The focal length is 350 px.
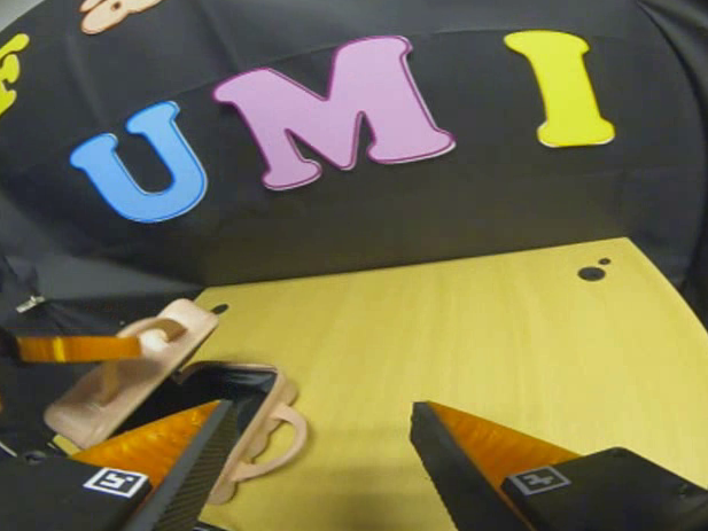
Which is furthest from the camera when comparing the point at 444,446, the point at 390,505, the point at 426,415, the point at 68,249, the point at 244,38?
the point at 68,249

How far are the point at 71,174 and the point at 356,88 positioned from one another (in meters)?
0.725

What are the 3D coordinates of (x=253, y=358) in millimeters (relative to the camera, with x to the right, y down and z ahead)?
(-198, 208, 649)

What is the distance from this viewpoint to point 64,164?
23.45 inches

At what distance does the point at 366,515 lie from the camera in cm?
29.7

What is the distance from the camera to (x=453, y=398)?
1.454 feet

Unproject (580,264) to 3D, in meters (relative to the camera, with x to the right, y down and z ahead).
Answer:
(0.495, -0.016, 0.623)

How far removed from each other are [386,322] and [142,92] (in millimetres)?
764

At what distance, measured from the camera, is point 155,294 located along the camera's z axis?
87.0 centimetres

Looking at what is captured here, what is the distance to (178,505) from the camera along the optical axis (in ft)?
0.206

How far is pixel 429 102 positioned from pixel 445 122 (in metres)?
0.050

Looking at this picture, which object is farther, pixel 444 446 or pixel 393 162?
pixel 393 162

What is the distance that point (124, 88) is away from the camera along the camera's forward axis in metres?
0.537

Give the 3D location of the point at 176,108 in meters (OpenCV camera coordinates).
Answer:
(-0.352, -0.385, 0.576)

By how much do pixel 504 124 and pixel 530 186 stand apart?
0.508 feet

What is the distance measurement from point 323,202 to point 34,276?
0.839 metres

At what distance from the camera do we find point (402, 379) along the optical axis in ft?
1.669

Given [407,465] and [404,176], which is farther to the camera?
[404,176]

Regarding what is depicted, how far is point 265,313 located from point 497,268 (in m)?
0.536

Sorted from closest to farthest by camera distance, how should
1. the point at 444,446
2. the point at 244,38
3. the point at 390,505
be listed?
the point at 444,446, the point at 390,505, the point at 244,38

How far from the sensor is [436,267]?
0.770 m

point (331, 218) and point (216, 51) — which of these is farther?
point (331, 218)

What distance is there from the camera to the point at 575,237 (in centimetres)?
67.2
